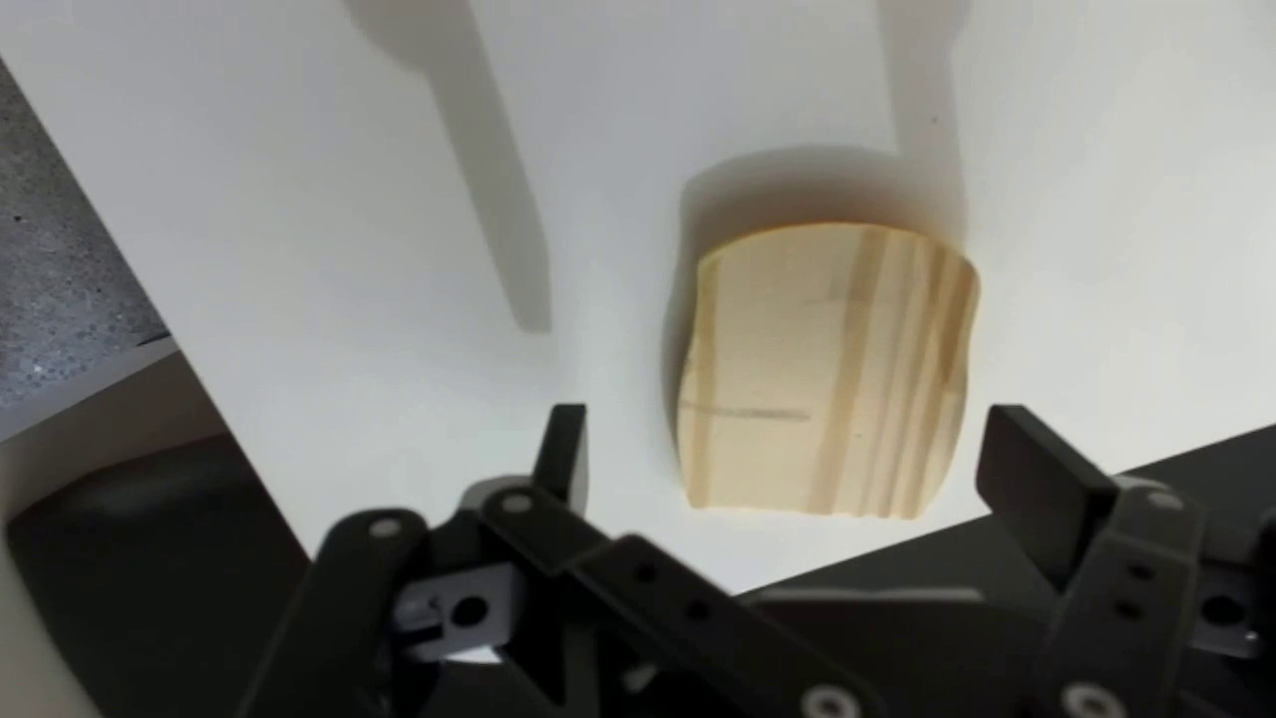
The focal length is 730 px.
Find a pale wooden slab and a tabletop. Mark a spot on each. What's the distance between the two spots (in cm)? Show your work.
Pale wooden slab: at (826, 379), depth ≈ 16.8 cm
Tabletop: at (349, 249), depth ≈ 15.7 cm
Gap across the image ≈ 10.9 cm
Depth gap = 16.8 - 15.7 = 1.1 cm
Straight-line distance = sqrt(gap across the image^2 + depth gap^2) = sqrt(10.9^2 + 1.1^2) = 11.0 cm
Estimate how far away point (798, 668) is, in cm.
7.5
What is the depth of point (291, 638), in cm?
8.7
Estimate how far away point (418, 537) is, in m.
0.106
